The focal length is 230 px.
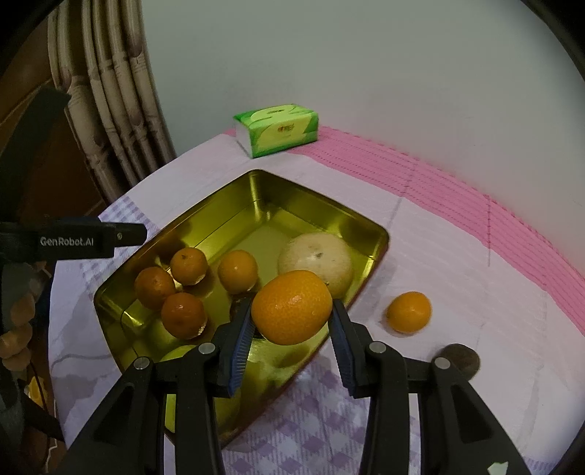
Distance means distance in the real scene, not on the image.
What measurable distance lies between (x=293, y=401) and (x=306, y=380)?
0.067 ft

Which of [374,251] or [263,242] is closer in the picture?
[374,251]

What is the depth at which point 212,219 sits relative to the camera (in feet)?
0.807

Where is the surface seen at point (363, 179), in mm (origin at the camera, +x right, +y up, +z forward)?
(111, 104, 318)

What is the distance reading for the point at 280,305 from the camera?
9.7 centimetres

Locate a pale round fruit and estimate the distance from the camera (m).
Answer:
(316, 261), 0.172 m

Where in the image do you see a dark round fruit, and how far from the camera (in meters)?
[459,359], 0.125 meters

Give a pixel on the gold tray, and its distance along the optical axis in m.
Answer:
(318, 197), 0.221 m

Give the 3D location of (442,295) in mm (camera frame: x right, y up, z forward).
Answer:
(160, -50, 193)

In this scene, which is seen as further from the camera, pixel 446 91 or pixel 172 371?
pixel 446 91

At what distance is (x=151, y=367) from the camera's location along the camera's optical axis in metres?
0.061

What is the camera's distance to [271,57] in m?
0.383

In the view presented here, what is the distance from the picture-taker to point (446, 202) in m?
0.286

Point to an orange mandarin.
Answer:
[291,307]

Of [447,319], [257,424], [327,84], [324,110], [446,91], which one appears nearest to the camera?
[257,424]

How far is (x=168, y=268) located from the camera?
8.82 inches

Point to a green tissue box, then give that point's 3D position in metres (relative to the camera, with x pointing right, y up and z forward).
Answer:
(276, 130), at (-0.023, 0.198, 0.344)

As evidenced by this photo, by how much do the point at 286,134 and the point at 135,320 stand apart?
35.8cm

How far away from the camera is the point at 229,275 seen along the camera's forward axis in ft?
0.619

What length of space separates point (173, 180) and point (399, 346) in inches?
15.79

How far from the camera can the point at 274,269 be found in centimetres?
22.4

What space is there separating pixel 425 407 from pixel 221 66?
29.60 inches
